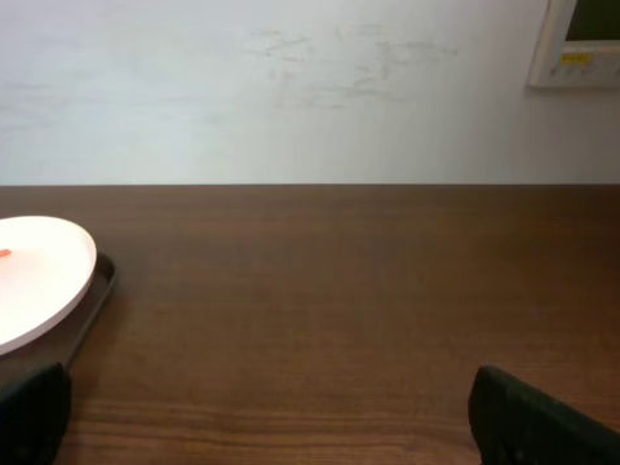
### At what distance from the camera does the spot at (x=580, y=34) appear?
547 millimeters

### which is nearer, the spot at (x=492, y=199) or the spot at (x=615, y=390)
The spot at (x=615, y=390)

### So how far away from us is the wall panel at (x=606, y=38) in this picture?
552 millimeters

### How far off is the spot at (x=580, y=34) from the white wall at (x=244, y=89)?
422 millimeters

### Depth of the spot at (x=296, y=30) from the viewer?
521 millimeters

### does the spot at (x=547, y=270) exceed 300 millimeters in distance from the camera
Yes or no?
Yes

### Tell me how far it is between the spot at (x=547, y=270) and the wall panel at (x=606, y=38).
322 millimeters

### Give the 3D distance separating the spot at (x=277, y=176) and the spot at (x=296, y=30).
196 millimeters

